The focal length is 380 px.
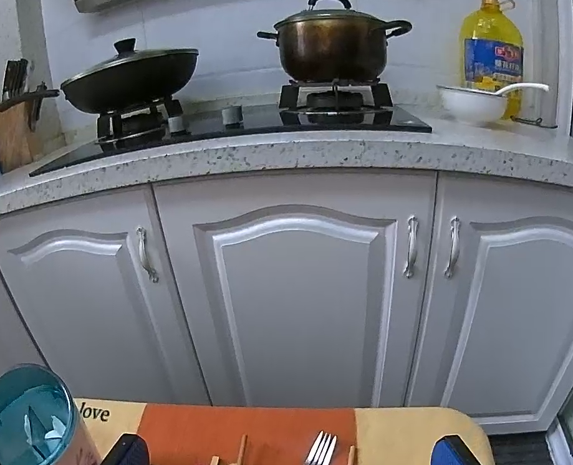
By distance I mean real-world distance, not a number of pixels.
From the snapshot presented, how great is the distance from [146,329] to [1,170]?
29.06 inches

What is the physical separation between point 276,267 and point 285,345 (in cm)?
17.4

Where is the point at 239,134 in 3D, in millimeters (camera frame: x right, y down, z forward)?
(-75, -163, 613)

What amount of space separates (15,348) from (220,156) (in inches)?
27.06

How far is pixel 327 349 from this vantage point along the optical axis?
71.4 centimetres

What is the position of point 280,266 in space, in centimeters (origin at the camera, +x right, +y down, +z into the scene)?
(-0.9, 5.7, 64.7)

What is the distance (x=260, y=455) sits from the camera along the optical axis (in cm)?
35.9

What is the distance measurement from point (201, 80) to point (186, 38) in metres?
0.145

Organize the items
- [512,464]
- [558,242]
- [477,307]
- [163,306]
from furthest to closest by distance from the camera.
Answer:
[512,464] → [163,306] → [477,307] → [558,242]

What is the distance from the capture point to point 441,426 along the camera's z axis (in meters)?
0.373

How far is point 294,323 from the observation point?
69.4 cm

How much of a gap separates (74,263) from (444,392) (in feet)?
2.703

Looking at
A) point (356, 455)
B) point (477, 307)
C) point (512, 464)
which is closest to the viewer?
point (356, 455)

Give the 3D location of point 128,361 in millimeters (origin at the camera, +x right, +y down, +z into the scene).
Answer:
(-362, 277, 787)

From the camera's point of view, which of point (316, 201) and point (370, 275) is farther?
point (370, 275)

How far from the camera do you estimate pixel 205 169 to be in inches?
22.12

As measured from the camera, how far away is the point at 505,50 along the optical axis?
78.3cm

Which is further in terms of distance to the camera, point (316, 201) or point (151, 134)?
point (151, 134)

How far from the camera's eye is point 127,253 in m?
0.663

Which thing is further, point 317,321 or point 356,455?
point 317,321

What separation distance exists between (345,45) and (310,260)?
426 mm

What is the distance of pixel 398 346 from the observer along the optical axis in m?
0.694

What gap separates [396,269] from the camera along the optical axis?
0.625m
